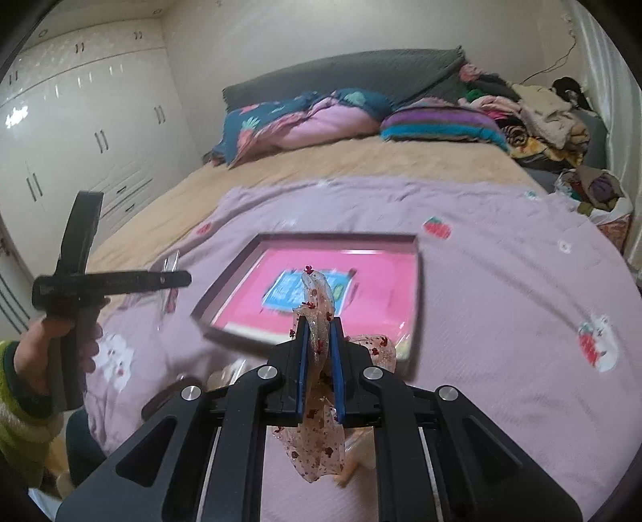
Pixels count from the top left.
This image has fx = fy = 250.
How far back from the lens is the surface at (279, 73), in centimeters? approx. 167.5 cm
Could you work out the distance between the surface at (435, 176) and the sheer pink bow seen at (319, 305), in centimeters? approx. 67.5 cm
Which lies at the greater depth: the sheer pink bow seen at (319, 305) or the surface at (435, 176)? the surface at (435, 176)
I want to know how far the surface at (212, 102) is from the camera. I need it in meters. approx. 2.075 m
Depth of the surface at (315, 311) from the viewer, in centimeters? approx. 12.1 cm
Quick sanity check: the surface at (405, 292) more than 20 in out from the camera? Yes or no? no
